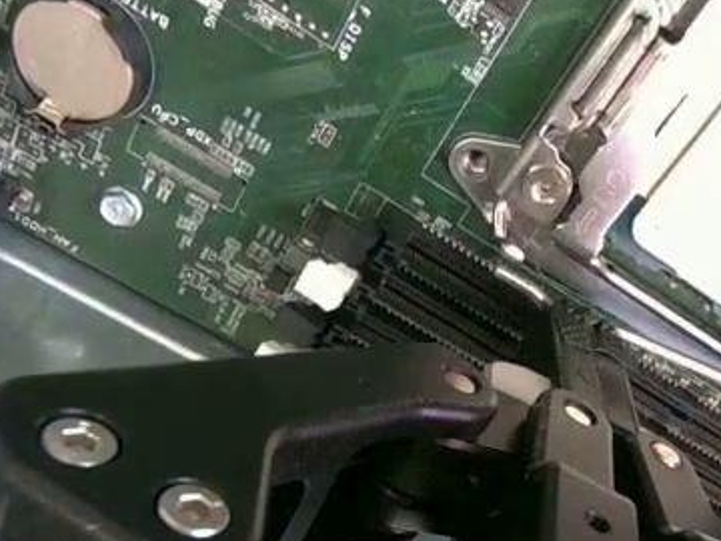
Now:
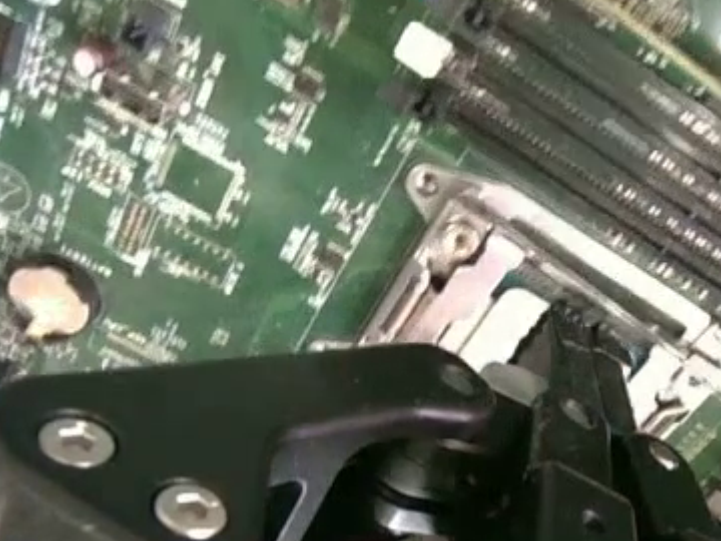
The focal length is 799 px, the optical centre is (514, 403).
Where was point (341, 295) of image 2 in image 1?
[509, 67]
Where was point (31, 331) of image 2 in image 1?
[44, 112]
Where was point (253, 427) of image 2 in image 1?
on the gripper
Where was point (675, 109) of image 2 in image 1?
out of view
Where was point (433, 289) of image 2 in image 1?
[664, 41]
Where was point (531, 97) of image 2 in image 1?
out of view
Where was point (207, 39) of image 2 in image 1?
out of view
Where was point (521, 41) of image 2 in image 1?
out of view
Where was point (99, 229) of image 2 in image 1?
out of view
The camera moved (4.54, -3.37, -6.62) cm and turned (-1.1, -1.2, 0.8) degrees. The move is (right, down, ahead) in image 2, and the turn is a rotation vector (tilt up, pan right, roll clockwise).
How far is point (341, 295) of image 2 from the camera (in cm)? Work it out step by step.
In image 1: (509, 67)
Lens distortion: small
Without the rotation = (509, 67) rotated by (1.1, 1.2, -0.8) degrees = (521, 49)
Parallax in y = 49 - 295 = -246 px
Pixels from centre = 49 - 403 = -354 px
Depth = (focal length × move down - pixels from centre × move ahead) / parallax = (799 × (-3.37) - (-354) × (-6.62)) / (-246) = (-2692.63 - 2343.48) / (-246) = -5036.11 / (-246) = 20.5 cm
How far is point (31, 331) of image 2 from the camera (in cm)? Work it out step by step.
In image 1: (44, 112)
Lens distortion: small
Without the rotation = (44, 112) rotated by (1.1, 1.2, -0.8) degrees = (59, 105)
Parallax in y = 105 - 331 = -226 px
Pixels from centre = 105 - 403 = -298 px
Depth = (focal length × move down - pixels from centre × move ahead) / parallax = (799 × (-3.37) - (-298) × (-6.62)) / (-226) = (-2692.63 - 1972.76) / (-226) = -4665.39 / (-226) = 20.6 cm
